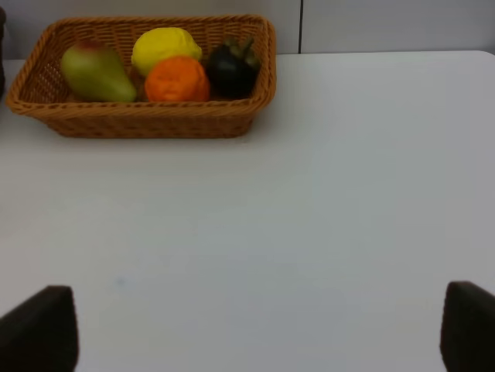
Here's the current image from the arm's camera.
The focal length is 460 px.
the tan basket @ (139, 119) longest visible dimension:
11.6 in
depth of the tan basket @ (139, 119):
20.4 in
